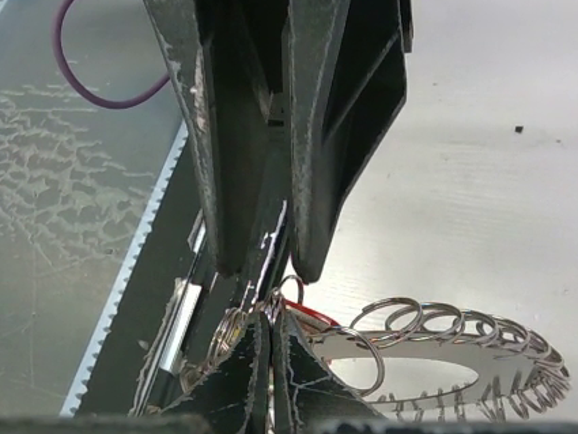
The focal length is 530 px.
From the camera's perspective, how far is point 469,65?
44.8cm

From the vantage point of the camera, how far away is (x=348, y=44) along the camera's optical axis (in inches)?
6.25

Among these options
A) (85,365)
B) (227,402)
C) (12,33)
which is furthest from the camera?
(12,33)

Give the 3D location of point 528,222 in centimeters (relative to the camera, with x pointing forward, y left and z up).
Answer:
(36.9, -16.5, -0.4)

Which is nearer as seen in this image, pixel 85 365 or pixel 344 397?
pixel 344 397

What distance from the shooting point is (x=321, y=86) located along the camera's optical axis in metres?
0.14

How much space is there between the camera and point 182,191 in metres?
0.46

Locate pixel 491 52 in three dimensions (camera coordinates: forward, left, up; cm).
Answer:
(44.9, -16.6, 13.4)

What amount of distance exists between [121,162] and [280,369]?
43.7cm

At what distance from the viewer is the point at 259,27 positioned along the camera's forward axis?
16.9 cm

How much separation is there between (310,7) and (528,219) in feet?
0.96

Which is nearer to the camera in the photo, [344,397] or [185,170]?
[344,397]

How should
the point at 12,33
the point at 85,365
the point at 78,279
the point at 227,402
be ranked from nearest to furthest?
the point at 227,402, the point at 85,365, the point at 78,279, the point at 12,33

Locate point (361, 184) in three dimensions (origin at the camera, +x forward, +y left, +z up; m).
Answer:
(0.421, -0.056, 0.025)

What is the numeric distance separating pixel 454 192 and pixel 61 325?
1.079ft

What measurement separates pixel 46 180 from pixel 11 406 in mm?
216

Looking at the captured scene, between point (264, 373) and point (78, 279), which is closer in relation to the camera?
point (264, 373)

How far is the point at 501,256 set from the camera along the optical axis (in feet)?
1.19

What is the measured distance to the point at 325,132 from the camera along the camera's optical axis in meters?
0.15

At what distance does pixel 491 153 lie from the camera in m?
0.40

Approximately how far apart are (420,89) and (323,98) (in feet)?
1.11

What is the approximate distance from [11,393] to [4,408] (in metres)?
0.01

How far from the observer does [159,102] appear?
0.52m
